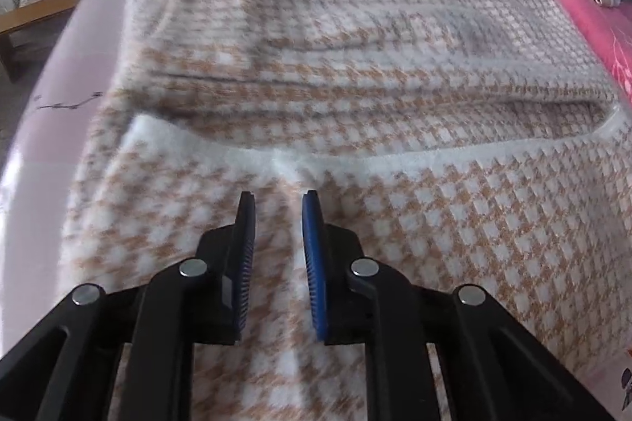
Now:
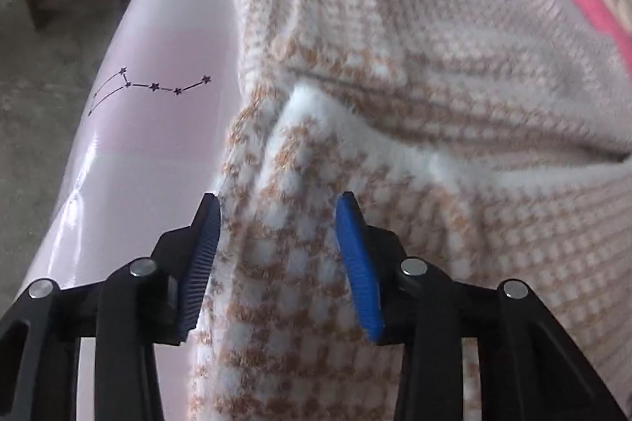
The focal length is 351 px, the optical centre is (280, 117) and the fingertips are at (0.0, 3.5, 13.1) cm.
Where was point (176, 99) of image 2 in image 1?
[73, 114]
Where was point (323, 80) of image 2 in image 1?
[175, 77]
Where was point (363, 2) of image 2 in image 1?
[229, 2]
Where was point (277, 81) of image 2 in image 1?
[132, 84]
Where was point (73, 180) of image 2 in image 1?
out of view
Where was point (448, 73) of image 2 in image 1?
[312, 51]
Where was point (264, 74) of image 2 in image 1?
[123, 81]
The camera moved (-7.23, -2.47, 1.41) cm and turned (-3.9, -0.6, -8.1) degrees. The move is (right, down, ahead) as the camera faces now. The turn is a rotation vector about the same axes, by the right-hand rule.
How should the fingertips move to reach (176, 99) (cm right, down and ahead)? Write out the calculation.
In image 1: (73, 114)
Lens distortion: too large to triangulate
Estimated depth ≈ 18.3 cm
Right of the camera ≈ -5.6 cm
Down from the camera ≈ -1.0 cm
Offset = (right, down, depth) - fingertips = (-5.6, -1.0, 18.3) - (0.0, 3.5, 13.1) = (-5.6, -4.5, 5.2) cm
Between the fingers? no
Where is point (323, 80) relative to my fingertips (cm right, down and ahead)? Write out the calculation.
In image 1: (175, 77)
Lens distortion: small
With the camera's turn undone = (175, 77) rotated by (3.9, 0.6, 8.1) degrees = (186, 38)
Parallax in x = 186 - 323 = -137 px
Pixels from centre = 186 - 280 = -94 px
Depth = (focal length * move right - pixels from centre * move ahead) / parallax = (351 * (-7.23) - (-94) * 1.41) / (-137) = (-2537.73 - (-132.54)) / (-137) = -2405.19 / (-137) = 17.6 cm
Right of the camera = (x - centre x) * depth / focal length = (323 - 280) * 17.6 / 351 = 2.2 cm
Down from the camera = (y - centre y) * depth / focal length = (80 - 117) * 17.6 / 351 = -1.9 cm
Offset = (right, down, depth) - fingertips = (2.2, -1.9, 17.6) - (0.0, 3.5, 13.1) = (2.2, -5.4, 4.5) cm
Between the fingers? no
